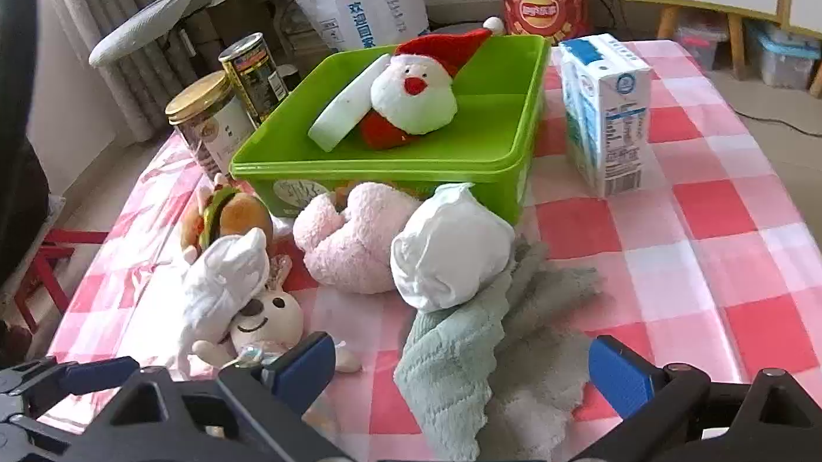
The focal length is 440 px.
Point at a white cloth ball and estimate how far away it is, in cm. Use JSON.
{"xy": [452, 253], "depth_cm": 22.4}
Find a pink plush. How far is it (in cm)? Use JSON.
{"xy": [352, 242], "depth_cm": 26.2}
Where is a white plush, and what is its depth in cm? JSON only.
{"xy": [223, 283], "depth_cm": 23.5}
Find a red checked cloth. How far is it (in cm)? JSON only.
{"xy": [722, 242], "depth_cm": 26.5}
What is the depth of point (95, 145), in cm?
130.5
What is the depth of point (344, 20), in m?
1.062
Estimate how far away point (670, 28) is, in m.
0.892
